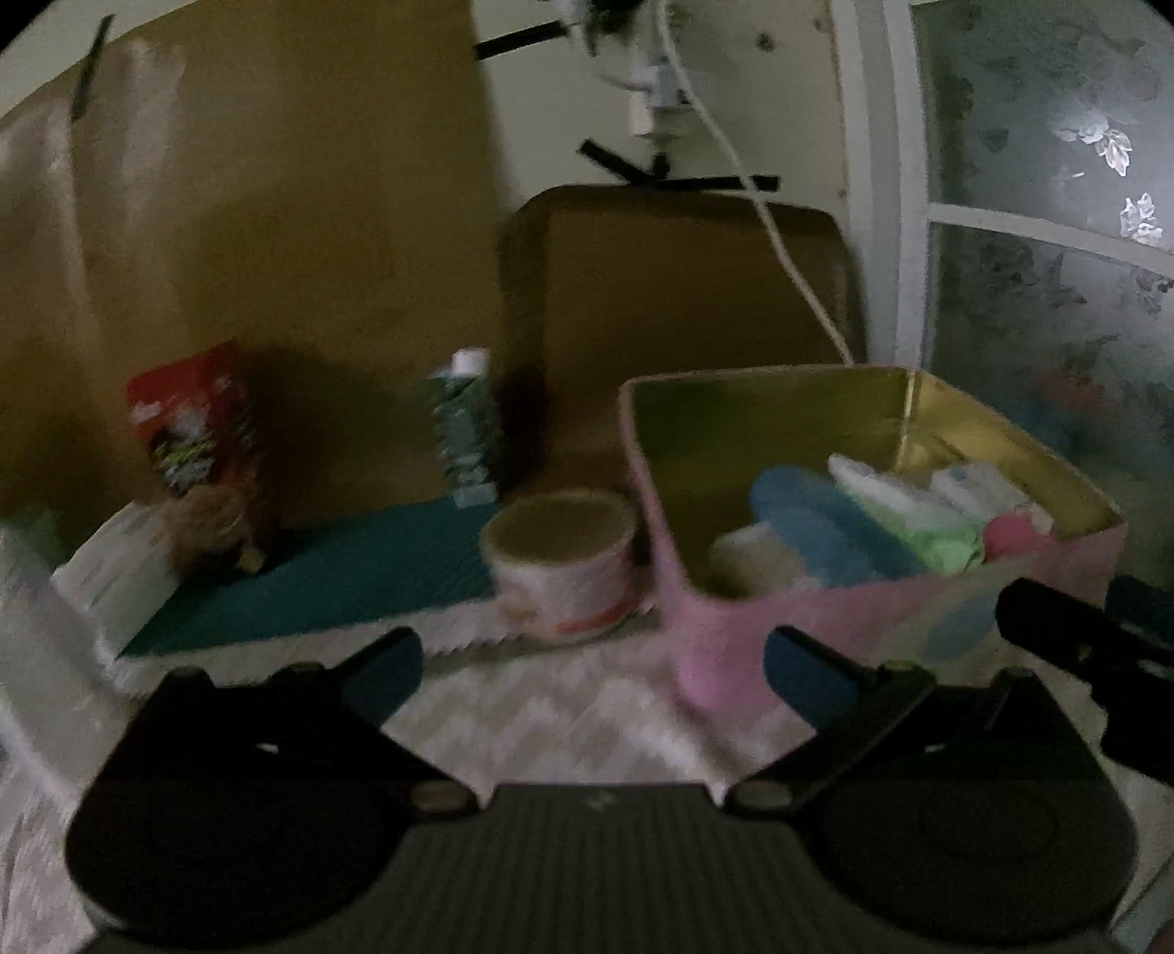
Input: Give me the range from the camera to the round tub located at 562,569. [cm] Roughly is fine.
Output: about 29 centimetres
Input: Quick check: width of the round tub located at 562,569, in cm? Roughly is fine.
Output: about 8 centimetres
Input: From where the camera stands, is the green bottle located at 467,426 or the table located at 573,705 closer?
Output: the table
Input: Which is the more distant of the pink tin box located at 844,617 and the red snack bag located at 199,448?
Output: the red snack bag
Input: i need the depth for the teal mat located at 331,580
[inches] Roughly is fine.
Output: about 15 inches
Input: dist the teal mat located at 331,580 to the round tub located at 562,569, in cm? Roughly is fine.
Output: about 20 centimetres
